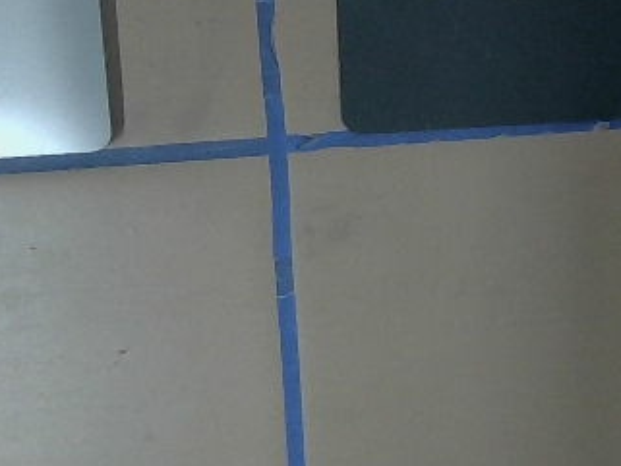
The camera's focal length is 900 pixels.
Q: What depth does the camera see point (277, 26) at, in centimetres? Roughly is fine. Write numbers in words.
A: Forty-eight centimetres.
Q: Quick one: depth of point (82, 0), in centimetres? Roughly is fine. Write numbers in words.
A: Forty-seven centimetres.
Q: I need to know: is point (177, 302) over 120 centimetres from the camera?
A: No.
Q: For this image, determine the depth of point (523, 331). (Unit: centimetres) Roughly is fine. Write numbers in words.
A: Fifty-two centimetres.
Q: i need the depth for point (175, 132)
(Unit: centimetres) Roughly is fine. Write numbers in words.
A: Forty-nine centimetres.
